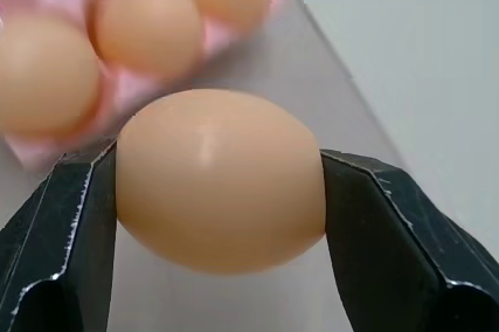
Would you mind estimating how wide the egg is? Reply in plain English.
It's about 4.3 cm across.
the depth at the egg? Reply in plain English.
The depth is 8.9 cm.
